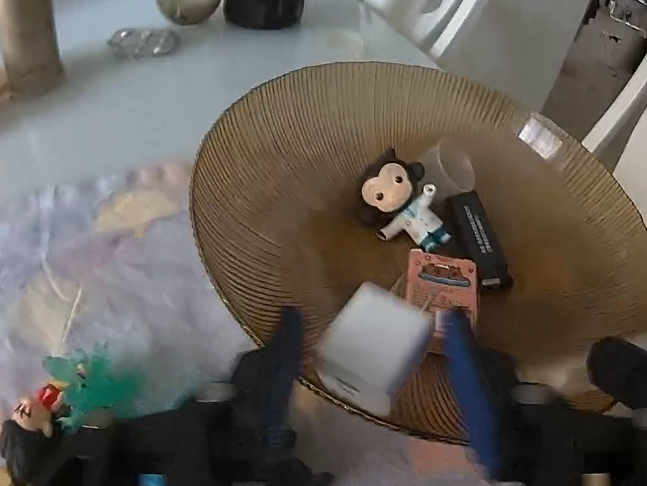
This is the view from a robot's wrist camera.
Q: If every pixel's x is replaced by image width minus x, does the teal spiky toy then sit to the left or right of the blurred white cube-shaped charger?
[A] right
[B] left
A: A
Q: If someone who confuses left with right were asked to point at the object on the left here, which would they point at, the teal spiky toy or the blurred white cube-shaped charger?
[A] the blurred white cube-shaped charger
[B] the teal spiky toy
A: A
